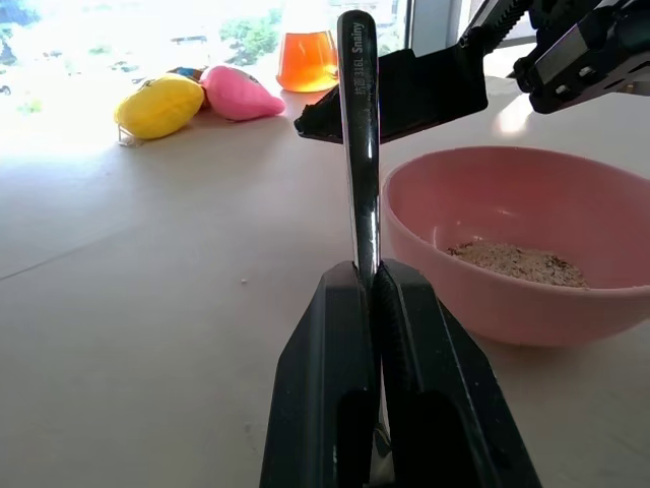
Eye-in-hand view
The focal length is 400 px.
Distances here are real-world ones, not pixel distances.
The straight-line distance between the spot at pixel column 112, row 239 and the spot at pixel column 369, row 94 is 225 mm.
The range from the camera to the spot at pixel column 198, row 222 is 282 mm.
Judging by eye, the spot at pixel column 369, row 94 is 106 mm from the camera.
